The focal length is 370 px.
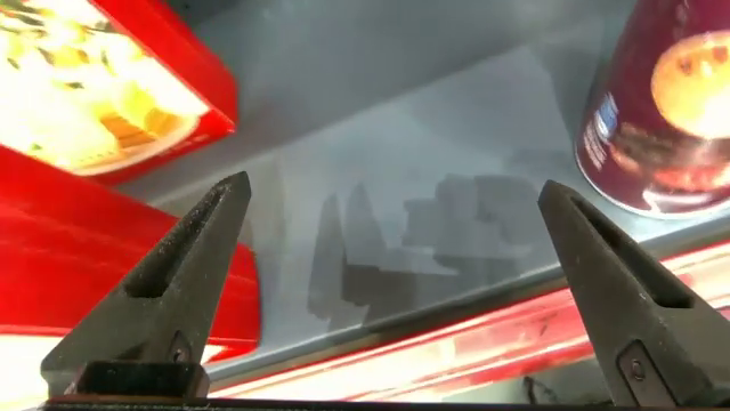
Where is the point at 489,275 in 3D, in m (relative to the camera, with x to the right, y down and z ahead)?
(0.054, 0.028, 0.161)

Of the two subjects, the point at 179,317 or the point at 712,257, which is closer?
the point at 179,317

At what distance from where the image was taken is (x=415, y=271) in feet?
0.565

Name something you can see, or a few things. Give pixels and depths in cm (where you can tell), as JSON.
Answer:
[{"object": "grey shelf board", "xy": [434, 171], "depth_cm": 18.6}, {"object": "purple chip can", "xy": [660, 114]}, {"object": "red cracker box", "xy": [103, 93], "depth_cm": 21.6}]

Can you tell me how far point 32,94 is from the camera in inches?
8.24

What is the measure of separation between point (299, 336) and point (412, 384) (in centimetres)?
5.8

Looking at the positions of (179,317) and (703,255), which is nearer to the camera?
(179,317)

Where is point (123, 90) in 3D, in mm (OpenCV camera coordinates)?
(-142, -71, 218)

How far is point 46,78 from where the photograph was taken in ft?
0.668

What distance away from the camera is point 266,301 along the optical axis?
19.2 cm

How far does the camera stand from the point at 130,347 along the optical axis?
0.224ft

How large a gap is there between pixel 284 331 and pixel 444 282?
0.081 m

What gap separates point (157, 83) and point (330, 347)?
0.179 meters

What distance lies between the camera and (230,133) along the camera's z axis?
9.63 inches

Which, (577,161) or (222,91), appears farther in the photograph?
(222,91)

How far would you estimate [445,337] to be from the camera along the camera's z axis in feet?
0.530

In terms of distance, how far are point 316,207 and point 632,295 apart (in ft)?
0.485

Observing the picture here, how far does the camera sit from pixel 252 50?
0.848ft
